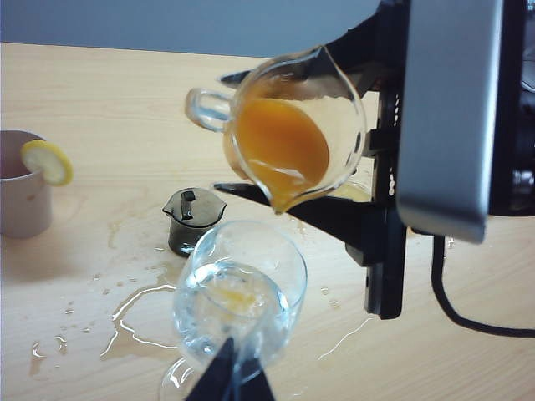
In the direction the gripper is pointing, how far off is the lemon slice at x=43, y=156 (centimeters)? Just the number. 25.2
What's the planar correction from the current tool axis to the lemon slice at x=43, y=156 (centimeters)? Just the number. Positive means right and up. -20.0, -5.1
